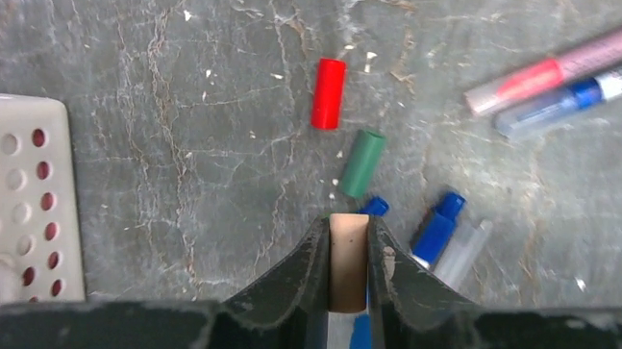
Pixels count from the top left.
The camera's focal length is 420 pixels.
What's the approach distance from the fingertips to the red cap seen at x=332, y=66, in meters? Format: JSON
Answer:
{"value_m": 0.069}
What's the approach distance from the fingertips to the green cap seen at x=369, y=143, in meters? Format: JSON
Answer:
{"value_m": 0.048}
